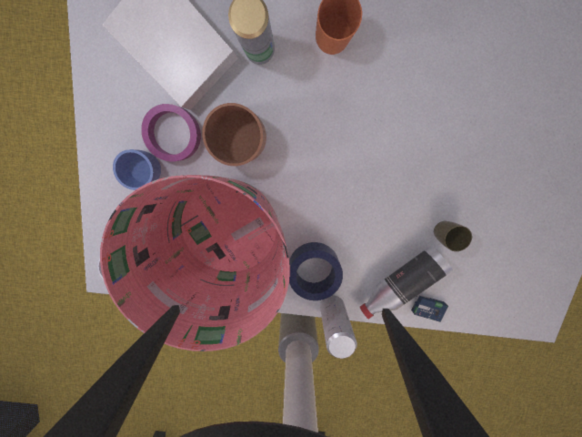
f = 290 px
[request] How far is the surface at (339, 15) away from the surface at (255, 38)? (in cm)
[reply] 18.7
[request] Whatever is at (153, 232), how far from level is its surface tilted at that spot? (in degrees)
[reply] 82
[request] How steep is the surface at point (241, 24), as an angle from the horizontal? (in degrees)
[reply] 0
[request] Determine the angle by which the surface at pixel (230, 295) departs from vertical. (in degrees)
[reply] 8
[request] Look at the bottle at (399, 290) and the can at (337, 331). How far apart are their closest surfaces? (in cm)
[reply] 2.8
